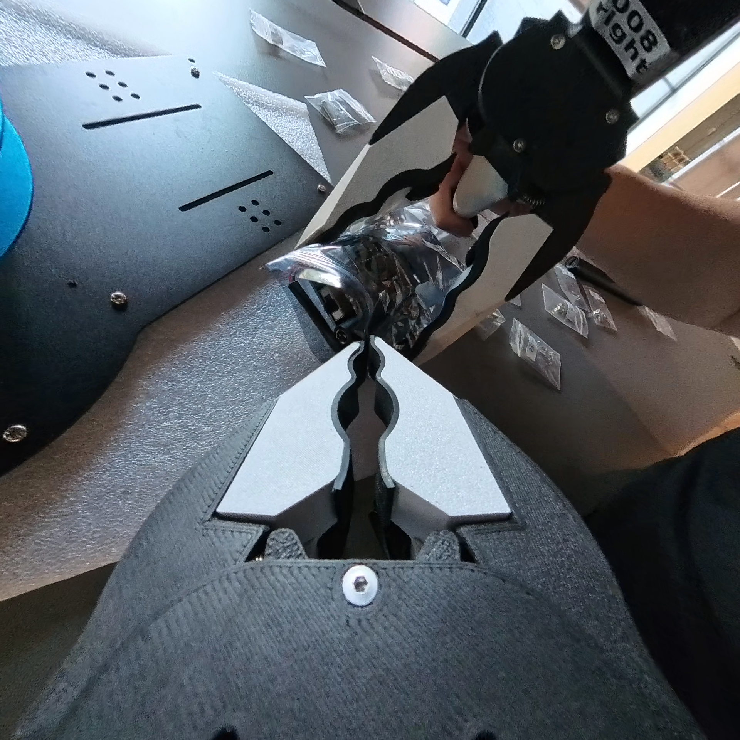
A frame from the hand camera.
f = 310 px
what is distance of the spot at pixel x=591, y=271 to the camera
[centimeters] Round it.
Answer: 37 centimeters or so.
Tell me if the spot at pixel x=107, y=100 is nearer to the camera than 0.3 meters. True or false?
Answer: True
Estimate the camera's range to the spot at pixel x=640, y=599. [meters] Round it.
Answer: The spot at pixel x=640, y=599 sits about 0.17 meters away.
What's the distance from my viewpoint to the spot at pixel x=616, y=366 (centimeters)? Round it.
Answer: The depth is 33 centimeters.
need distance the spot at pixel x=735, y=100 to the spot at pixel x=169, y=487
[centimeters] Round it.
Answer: Roughly 721 centimeters.
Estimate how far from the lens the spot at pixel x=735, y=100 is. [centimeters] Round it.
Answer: I'd estimate 406 centimeters.
